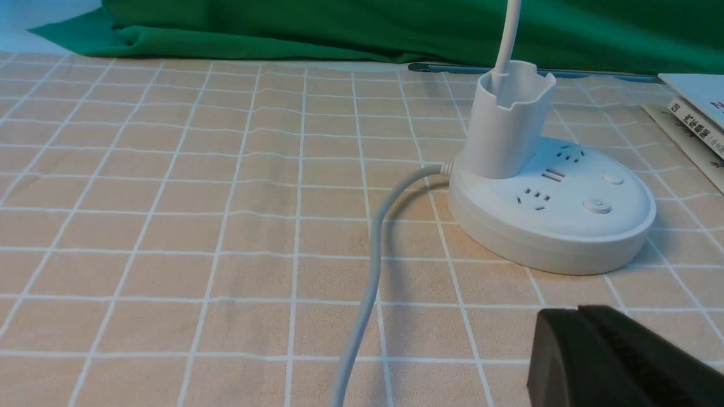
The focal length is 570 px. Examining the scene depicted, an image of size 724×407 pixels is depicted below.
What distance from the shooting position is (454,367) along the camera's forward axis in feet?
0.96

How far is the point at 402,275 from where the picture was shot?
34.3 centimetres

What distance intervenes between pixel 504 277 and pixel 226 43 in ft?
1.21

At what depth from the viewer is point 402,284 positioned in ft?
1.10

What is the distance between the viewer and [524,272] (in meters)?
0.35

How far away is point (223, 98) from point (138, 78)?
83 mm

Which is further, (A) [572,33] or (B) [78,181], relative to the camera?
(A) [572,33]

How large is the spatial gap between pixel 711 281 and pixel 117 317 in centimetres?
35.5

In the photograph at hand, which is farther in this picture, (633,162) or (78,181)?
(633,162)

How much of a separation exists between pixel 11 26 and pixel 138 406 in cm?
49.7

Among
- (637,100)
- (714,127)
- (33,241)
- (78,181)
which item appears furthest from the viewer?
(637,100)

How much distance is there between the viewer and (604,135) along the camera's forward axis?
512 mm

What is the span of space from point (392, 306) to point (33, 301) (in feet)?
0.62

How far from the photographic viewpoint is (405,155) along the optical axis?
17.95 inches

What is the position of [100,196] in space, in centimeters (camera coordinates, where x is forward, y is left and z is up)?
(37.6, 17.1, 0.4)

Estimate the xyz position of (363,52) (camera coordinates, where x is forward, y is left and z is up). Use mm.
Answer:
(604, -2, 160)

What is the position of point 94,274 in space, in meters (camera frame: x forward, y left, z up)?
(0.319, 0.149, -0.040)

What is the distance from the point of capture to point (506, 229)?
0.36 metres

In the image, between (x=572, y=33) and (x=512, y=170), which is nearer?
(x=512, y=170)

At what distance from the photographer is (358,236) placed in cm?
36.8

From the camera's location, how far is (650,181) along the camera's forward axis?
1.496ft

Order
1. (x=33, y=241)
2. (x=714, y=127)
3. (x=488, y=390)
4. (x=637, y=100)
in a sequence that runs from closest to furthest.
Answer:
1. (x=488, y=390)
2. (x=33, y=241)
3. (x=714, y=127)
4. (x=637, y=100)

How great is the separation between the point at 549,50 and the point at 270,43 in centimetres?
29.6
